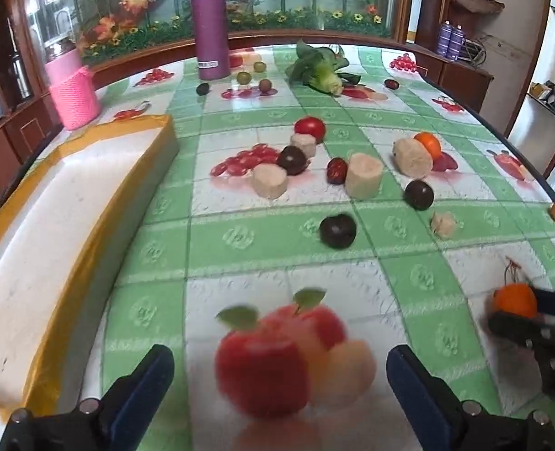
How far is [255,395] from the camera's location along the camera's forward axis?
0.13 metres

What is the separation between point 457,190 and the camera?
0.845 feet

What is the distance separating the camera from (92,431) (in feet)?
0.16

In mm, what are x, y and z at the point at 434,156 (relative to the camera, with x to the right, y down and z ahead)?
(170, -82, 270)

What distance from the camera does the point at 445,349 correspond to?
0.473 ft

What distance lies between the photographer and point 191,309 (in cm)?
16.5

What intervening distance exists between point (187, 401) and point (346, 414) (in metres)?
0.09

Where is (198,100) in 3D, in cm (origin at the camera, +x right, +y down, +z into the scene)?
(-12.2, -19.9, 40.0)

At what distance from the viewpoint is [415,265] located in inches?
7.42

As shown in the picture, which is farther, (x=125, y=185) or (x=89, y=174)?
(x=89, y=174)

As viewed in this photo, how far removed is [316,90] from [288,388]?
435 millimetres

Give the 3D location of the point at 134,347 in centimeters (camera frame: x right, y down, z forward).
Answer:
(-8.9, 7.2, 14.5)

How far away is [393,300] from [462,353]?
0.206 feet

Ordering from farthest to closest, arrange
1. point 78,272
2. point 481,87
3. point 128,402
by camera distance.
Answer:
point 481,87, point 78,272, point 128,402

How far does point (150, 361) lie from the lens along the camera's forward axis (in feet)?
0.28

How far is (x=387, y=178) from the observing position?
26.1 centimetres

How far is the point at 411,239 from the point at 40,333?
0.30 m

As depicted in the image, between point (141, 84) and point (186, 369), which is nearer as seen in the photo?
point (186, 369)

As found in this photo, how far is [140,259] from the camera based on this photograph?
0.19m

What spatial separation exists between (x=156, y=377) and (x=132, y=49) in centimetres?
139.2

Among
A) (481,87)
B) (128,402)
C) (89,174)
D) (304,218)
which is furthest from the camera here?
(481,87)

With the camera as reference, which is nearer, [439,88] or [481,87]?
[439,88]

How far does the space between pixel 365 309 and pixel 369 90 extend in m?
0.43
